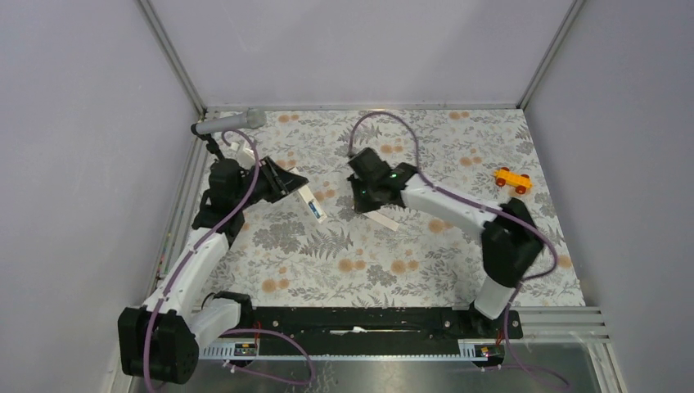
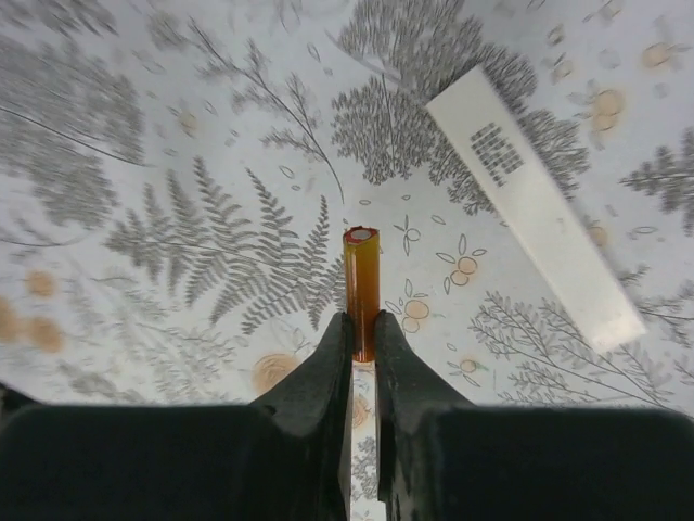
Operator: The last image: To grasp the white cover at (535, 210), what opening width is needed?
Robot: 1in
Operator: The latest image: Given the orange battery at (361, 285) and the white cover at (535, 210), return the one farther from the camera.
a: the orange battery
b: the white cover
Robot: b: the white cover
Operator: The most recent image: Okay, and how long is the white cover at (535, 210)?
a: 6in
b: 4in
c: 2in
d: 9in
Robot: a: 6in
